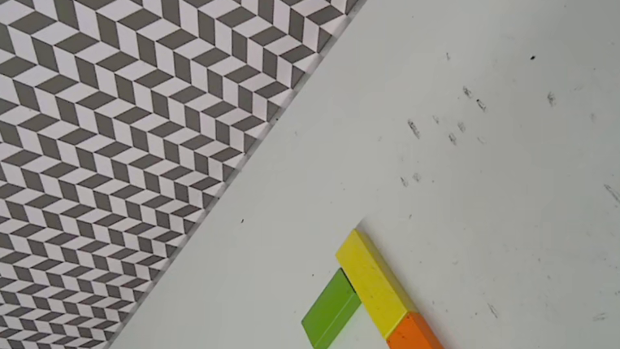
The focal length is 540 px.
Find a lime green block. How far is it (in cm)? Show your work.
Location: (333, 307)
Opposite edges: (309, 340), (351, 284)
Span in the image = sqrt((351 - 309)^2 + (340 - 284)^2) = 70 px
True span: about 5.3 cm
Distance from the camera = focal length * true span / span in the image = 540 * 5.3 / 70 = 40.9 cm
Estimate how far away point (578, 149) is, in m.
0.316
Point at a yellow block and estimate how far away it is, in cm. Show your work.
Location: (377, 287)
Opposite edges: (346, 239), (399, 322)
Span in the image = sqrt((399 - 346)^2 + (322 - 239)^2) = 98 px
True span: about 7.3 cm
Distance from the camera = focal length * true span / span in the image = 540 * 7.3 / 98 = 40.2 cm
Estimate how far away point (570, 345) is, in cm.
29.2
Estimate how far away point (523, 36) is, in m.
0.363
